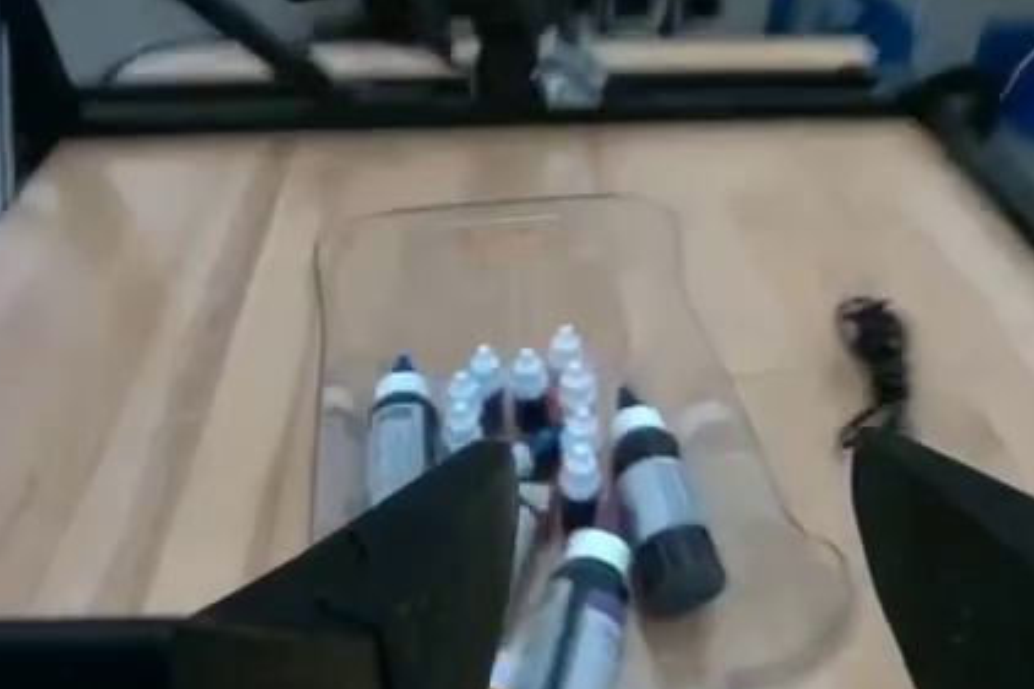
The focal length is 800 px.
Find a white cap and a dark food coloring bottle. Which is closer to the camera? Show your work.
White cap: at (528, 371), depth ≈ 38.6 cm
Dark food coloring bottle: at (682, 577), depth ≈ 30.4 cm
Depths: 30.4 < 38.6
Answer: dark food coloring bottle
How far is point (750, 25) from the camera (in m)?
2.84
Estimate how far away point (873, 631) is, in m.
0.33
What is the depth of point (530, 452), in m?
0.37
